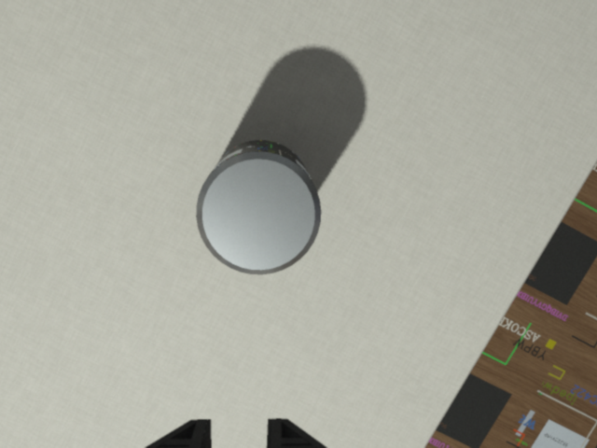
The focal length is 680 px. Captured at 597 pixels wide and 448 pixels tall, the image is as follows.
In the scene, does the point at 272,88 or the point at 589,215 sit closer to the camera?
the point at 272,88

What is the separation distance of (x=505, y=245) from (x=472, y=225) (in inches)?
1.20

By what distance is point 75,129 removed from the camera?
0.494 metres

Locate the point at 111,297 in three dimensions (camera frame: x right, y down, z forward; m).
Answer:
(-0.142, 0.056, 0.518)

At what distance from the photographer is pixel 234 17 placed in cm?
48.4

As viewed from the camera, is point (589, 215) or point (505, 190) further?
point (589, 215)

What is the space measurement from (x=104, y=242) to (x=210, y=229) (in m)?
0.145

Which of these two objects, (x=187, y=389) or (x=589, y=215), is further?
(x=589, y=215)

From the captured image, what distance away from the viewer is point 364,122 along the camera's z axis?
50.2 cm

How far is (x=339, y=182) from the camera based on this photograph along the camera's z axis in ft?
1.671

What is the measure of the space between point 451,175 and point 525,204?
0.062m

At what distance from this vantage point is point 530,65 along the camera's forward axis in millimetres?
499

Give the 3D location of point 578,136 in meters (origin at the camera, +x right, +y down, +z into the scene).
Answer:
(0.210, -0.065, 0.511)

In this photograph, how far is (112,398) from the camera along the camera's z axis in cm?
53.3

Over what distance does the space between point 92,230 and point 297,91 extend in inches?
7.19

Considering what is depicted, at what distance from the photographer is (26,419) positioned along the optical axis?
1.750 feet

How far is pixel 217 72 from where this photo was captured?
49.0cm
